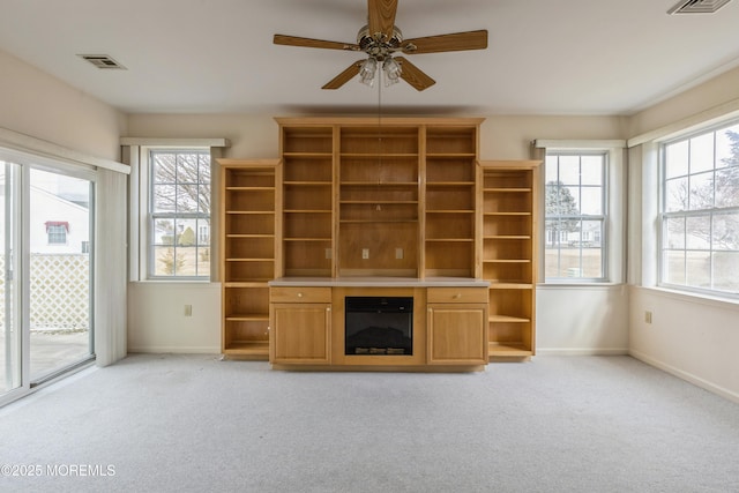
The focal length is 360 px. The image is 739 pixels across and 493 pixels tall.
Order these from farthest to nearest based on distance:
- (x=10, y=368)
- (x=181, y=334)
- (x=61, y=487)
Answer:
(x=181, y=334), (x=10, y=368), (x=61, y=487)

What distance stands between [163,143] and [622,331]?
5691mm

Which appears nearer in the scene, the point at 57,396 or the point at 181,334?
the point at 57,396

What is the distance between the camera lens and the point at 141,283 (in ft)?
13.5

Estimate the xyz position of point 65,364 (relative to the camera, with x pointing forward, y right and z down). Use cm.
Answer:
(345, -294, 114)

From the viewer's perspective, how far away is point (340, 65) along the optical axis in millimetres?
2990

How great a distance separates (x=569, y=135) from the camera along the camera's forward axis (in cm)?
414

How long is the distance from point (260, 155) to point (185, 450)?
3.03 m

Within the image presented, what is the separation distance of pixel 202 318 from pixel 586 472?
3824 millimetres

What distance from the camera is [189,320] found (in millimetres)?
4129

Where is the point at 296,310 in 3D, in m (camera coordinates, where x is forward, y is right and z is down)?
(3.54, -0.73, 0.63)

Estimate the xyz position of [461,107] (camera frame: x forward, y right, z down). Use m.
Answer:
(3.95, 1.02, -1.53)

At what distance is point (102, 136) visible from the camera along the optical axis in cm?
375

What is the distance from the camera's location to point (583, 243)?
13.8ft

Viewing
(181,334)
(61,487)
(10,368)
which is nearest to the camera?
(61,487)

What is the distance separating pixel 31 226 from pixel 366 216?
3.05m

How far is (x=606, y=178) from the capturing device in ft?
13.7

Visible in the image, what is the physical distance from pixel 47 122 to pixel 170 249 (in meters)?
1.63

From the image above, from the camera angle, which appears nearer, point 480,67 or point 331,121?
point 480,67

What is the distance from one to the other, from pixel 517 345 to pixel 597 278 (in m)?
1.27

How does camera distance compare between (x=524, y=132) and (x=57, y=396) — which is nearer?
(x=57, y=396)

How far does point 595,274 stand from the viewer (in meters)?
4.23

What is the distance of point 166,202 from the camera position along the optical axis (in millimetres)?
4199
